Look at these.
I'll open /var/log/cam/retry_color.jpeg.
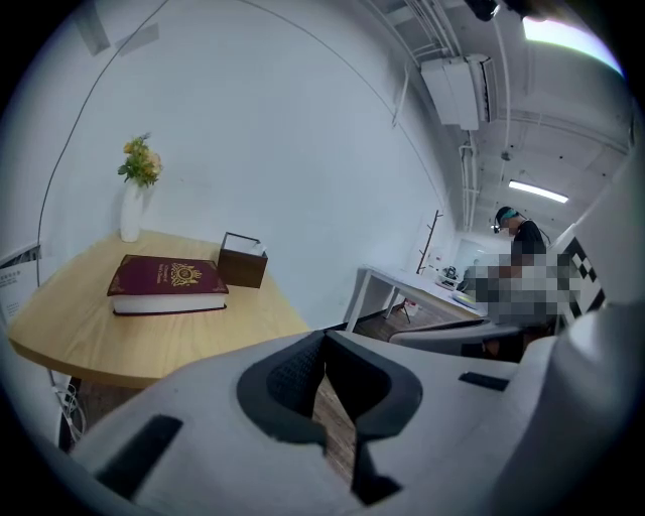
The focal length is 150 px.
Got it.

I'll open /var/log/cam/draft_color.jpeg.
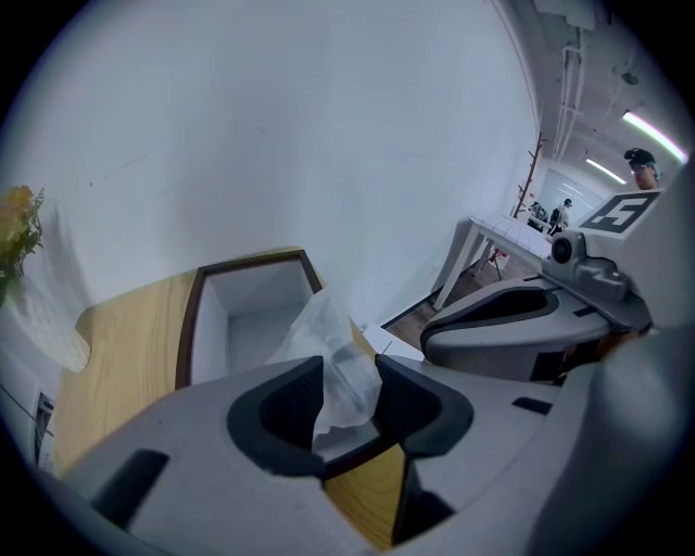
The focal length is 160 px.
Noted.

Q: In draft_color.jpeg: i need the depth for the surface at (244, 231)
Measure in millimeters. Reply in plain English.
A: The surface at (244, 231) lies at roughly 297mm from the camera.
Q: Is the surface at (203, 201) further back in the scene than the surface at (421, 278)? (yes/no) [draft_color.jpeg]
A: no
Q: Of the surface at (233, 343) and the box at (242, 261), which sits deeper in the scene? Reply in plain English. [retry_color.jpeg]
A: Of the surface at (233, 343) and the box at (242, 261), the camera is farther from the box at (242, 261).
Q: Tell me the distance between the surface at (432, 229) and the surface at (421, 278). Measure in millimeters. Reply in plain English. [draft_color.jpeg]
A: From the surface at (432, 229) to the surface at (421, 278) it is 322mm.
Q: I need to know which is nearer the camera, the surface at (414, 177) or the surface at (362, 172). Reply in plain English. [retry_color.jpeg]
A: Of the surface at (414, 177) and the surface at (362, 172), the one in front from the camera's view is the surface at (362, 172).
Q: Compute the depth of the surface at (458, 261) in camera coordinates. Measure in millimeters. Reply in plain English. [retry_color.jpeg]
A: The camera sees the surface at (458, 261) at a depth of 4504mm.
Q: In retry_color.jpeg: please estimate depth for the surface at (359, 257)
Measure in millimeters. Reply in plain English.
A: From the lens, the surface at (359, 257) is about 1248mm away.
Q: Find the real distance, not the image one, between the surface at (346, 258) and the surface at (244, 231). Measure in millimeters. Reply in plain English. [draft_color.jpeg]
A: From the surface at (346, 258) to the surface at (244, 231) it is 293mm.
